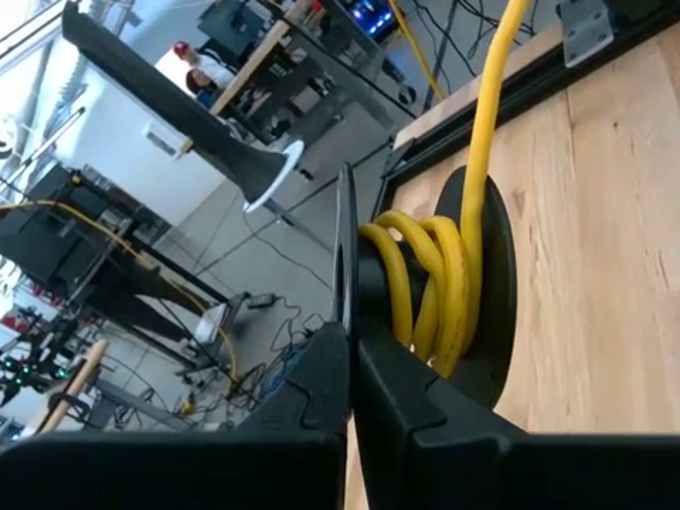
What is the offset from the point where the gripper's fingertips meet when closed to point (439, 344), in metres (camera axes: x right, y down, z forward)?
(0.023, 0.004, 0.012)

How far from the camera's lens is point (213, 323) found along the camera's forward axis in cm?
285.1

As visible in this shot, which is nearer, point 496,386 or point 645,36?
point 496,386

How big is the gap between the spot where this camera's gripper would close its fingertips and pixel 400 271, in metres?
0.024

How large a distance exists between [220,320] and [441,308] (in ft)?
9.238

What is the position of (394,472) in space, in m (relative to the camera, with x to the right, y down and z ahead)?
(0.008, 0.032, 0.068)

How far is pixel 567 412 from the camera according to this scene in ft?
1.049

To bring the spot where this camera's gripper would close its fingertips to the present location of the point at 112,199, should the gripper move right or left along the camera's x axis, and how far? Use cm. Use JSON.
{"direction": "left", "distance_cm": 124.6}

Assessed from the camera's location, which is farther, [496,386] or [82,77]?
[82,77]

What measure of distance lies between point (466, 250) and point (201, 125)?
1.859 m

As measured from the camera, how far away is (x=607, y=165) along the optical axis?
0.436 m

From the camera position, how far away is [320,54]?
2543mm

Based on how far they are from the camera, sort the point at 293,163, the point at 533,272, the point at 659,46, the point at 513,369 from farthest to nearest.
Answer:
the point at 293,163 → the point at 659,46 → the point at 533,272 → the point at 513,369

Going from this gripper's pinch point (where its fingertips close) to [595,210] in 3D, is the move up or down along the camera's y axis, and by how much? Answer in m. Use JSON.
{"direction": "up", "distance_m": 0.059}

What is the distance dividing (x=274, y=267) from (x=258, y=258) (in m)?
0.375

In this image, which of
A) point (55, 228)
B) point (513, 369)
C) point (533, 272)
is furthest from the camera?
point (55, 228)

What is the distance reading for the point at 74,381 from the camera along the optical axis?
1909mm

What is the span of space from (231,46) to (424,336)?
3631 millimetres

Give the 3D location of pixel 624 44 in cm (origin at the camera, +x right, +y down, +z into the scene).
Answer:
(30.7, -22.8, 51.7)

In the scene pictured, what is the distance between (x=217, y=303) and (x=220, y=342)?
0.369 meters

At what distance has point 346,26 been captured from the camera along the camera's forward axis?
3.106 meters

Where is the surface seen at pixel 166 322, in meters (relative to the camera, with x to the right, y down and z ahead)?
(-1.066, 0.413, 2.742)

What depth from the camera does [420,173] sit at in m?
0.716

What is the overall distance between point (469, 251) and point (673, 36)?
51.4 centimetres

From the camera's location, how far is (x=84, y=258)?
7.583 feet

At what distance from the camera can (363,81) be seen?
2698 mm
